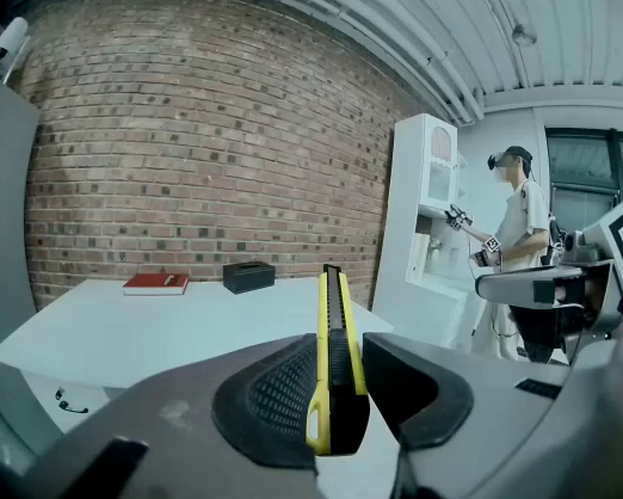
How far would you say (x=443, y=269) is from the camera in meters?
1.429

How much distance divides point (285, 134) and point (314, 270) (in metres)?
0.772

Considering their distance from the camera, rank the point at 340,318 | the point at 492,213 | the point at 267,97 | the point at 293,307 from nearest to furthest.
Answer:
1. the point at 340,318
2. the point at 293,307
3. the point at 267,97
4. the point at 492,213

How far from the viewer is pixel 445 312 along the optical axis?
0.765 metres

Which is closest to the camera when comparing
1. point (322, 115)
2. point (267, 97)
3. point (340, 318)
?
point (340, 318)

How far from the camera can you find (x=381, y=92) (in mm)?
1063

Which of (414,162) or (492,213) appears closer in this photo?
(414,162)

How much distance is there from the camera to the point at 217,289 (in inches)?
28.60

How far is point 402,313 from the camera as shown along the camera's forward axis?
1016 mm

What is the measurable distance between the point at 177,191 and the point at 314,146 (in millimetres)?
724

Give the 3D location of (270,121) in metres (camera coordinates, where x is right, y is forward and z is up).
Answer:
(-0.223, 0.797, 0.645)

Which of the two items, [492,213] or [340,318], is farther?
[492,213]

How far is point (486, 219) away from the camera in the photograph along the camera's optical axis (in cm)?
134.1

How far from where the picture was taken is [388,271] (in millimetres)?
1144

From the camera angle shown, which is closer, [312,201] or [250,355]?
[250,355]

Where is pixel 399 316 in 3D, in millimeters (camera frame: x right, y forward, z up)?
(557, 1038, -442)

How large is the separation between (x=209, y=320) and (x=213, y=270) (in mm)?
372

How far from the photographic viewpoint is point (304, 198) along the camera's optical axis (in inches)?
37.93

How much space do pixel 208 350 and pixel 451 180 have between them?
1677 millimetres

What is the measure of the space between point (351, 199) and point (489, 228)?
5.154 ft

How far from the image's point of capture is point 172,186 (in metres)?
0.670

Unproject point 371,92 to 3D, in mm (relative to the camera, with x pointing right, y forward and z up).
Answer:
(412, 1025, 1168)

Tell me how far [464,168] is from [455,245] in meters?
0.832
